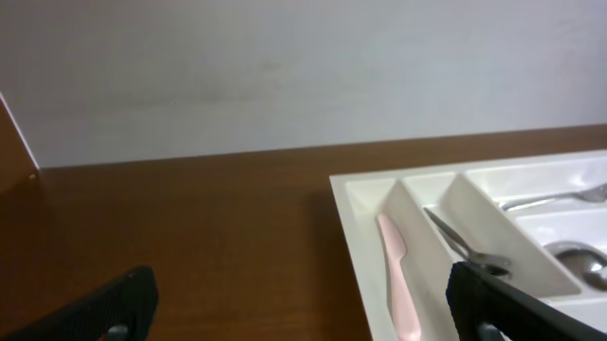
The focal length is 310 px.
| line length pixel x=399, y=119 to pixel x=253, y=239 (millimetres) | 389 |
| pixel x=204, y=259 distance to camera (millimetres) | 374 |
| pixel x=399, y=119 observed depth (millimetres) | 620 |
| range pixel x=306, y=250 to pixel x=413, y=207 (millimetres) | 139 |
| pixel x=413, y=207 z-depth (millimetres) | 372 |
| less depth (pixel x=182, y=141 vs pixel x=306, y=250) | pixel x=306, y=250 |
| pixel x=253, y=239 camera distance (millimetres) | 401 |
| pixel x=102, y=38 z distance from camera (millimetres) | 537 |
